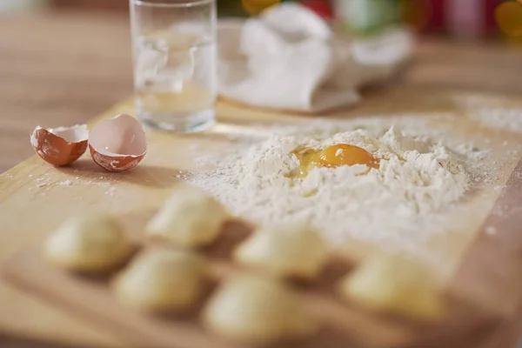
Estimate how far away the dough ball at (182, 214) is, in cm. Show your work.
Edge pixels: (162, 205), (217, 236)
Actual span ≈ 3.7 cm
Apparent span = √((217 − 162)² + (236 − 205)²) = 63 px
Focal length ≈ 940 px
Distance from the camera = focal length × actual span / apparent span = 940 × 3.7 / 63 = 55.2 cm
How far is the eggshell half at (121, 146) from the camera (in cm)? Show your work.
Edge pixels: (88, 142), (146, 142)
Actual span ≈ 4.1 cm
Apparent span = 146 − 88 = 58 px
Distance from the camera = focal length × actual span / apparent span = 940 × 4.1 / 58 = 66.4 cm
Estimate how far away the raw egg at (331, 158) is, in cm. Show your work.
Edge pixels: (297, 170), (379, 160)
Actual span ≈ 5.5 cm
Apparent span = √((379 − 297)² + (170 − 160)²) = 83 px
Distance from the camera = focal length × actual span / apparent span = 940 × 5.5 / 83 = 62.3 cm
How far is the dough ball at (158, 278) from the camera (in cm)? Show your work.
Edge pixels: (113, 280), (203, 279)
Actual span ≈ 4.7 cm
Apparent span = √((203 − 113)² + (280 − 279)²) = 90 px
Distance from the camera = focal length × actual span / apparent span = 940 × 4.7 / 90 = 49.1 cm
